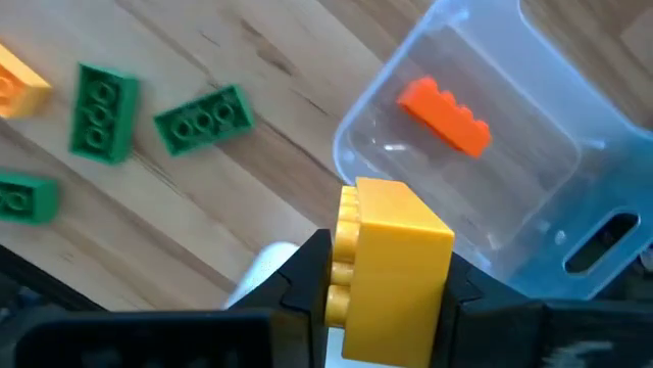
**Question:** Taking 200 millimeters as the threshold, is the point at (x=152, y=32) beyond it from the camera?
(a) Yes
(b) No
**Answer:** (a) Yes

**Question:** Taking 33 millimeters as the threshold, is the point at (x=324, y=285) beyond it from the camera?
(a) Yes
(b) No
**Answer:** (a) Yes

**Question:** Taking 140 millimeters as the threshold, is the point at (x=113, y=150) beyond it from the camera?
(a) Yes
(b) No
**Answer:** (a) Yes

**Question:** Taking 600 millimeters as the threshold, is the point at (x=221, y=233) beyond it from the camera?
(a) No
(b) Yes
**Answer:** (a) No

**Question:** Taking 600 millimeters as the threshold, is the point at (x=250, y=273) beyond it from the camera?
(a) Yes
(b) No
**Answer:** (b) No

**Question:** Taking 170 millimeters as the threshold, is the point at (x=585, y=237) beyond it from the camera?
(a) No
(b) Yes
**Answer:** (b) Yes

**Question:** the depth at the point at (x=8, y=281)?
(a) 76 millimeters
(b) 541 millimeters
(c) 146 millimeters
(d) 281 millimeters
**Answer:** (d) 281 millimeters

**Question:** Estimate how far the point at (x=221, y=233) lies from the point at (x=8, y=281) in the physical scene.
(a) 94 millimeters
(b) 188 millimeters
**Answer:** (b) 188 millimeters

